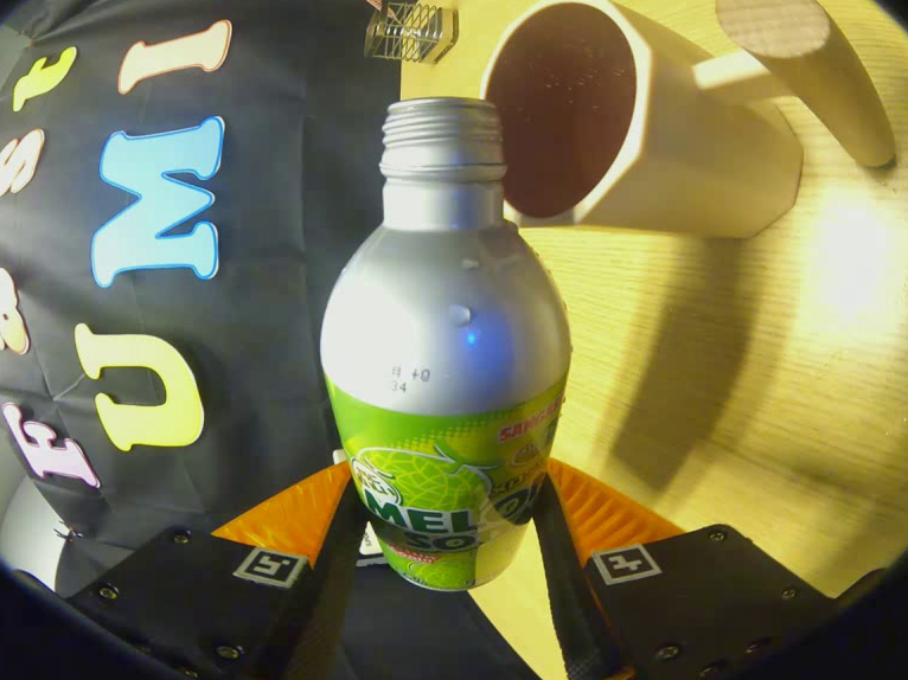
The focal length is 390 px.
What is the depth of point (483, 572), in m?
0.119
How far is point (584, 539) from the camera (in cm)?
8.3
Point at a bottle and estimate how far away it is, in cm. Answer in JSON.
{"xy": [442, 340], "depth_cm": 7.4}
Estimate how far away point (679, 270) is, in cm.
17.9
